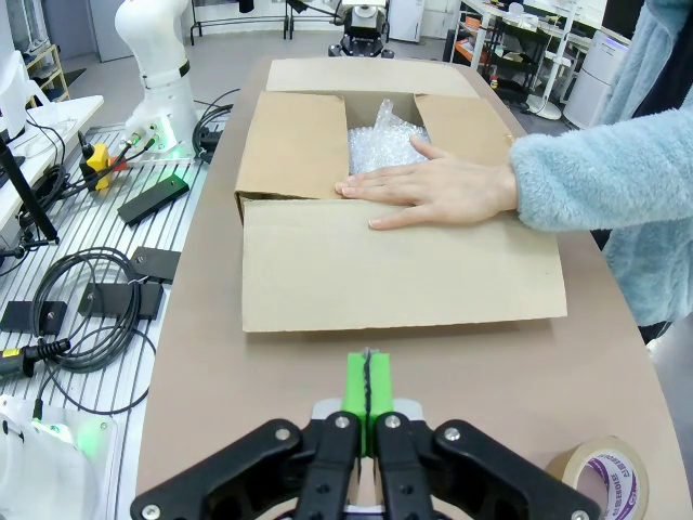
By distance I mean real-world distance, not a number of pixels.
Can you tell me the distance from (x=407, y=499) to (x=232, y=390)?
30.5cm

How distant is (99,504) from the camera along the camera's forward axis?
1.171ft

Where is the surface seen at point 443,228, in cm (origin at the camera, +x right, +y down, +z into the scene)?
(9.4, -4.0, 36.7)

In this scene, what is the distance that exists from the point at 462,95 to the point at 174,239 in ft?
1.832

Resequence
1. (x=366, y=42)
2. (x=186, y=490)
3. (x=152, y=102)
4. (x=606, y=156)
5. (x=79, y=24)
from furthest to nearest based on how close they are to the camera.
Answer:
(x=79, y=24) → (x=152, y=102) → (x=366, y=42) → (x=606, y=156) → (x=186, y=490)

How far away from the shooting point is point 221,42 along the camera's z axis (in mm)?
3284

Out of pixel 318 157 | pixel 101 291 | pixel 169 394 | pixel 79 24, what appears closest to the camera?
pixel 169 394

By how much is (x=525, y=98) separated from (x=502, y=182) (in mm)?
3012

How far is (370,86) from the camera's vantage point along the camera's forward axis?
54.8 centimetres

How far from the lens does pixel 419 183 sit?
0.369 m

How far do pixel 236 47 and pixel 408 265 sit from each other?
3726mm

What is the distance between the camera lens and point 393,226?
1.188ft

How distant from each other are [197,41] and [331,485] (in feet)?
14.380

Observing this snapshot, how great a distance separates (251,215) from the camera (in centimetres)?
35.8

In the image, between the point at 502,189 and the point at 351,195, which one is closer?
the point at 502,189

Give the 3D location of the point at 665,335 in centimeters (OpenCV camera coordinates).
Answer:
(159.7, 33.3, 144.0)

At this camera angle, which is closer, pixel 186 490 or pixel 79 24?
pixel 186 490

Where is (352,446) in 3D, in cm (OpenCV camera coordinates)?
(0.1, 4.7, 9.6)

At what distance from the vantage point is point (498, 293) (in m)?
0.357

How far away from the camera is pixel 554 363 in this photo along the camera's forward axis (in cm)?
38.3

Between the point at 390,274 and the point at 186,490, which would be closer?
the point at 186,490

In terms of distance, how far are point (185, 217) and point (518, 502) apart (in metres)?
0.735

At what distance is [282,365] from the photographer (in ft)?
1.211
